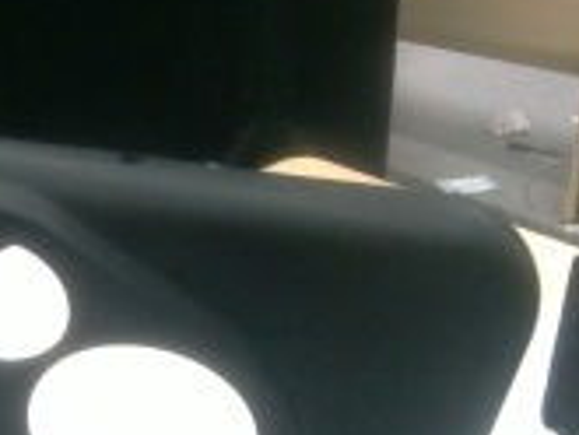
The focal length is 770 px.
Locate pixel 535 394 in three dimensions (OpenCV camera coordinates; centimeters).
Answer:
(10.7, 8.0, 37.2)

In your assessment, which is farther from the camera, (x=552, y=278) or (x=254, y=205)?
(x=552, y=278)

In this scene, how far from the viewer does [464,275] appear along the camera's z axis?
75mm

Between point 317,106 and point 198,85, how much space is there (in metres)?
0.25

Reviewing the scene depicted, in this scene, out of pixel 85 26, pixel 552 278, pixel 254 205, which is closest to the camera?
pixel 254 205

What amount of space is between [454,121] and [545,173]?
41.0cm

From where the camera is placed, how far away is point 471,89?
8.581 ft

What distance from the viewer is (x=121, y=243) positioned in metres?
0.07

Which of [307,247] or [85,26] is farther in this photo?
[85,26]

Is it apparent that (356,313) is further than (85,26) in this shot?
No

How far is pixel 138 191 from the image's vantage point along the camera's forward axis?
0.07 meters

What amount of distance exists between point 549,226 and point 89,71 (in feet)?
3.53

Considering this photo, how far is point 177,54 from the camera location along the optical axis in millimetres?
1494

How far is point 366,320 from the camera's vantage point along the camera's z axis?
76 mm

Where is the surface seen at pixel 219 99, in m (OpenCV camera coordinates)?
(-0.149, -0.245, 1.605)

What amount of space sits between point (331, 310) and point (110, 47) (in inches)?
54.81

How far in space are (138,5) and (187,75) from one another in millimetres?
185

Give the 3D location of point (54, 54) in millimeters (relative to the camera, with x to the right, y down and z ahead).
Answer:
(-415, -292, 1308)

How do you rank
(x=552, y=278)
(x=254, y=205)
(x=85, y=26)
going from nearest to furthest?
1. (x=254, y=205)
2. (x=552, y=278)
3. (x=85, y=26)

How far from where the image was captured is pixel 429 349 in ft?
0.26

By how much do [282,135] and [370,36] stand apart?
288mm

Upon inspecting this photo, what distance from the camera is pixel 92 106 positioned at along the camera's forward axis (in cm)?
139.8

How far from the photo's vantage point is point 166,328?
2.93 inches
